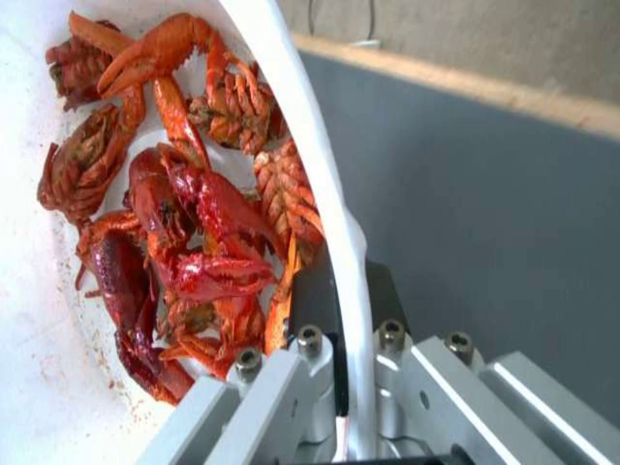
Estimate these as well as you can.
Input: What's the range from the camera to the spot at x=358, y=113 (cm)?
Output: 31.5 cm
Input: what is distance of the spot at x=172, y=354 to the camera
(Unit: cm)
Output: 16.6 cm
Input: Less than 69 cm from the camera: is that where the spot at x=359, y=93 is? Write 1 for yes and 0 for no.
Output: 1
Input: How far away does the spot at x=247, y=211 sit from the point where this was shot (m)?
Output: 0.142 m
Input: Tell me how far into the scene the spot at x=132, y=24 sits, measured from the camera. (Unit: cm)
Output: 14.7 cm
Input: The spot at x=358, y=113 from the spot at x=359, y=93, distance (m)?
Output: 0.015 m
